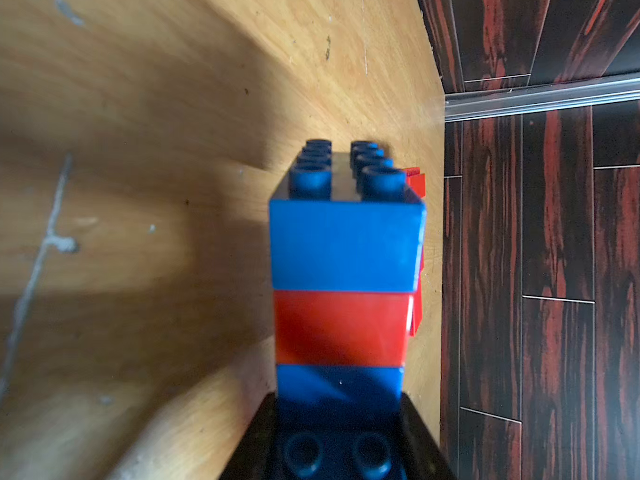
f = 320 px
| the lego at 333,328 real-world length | 31 millimeters. |
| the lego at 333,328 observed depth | 75 millimeters. |
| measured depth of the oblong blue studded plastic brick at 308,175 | 68 millimeters. |
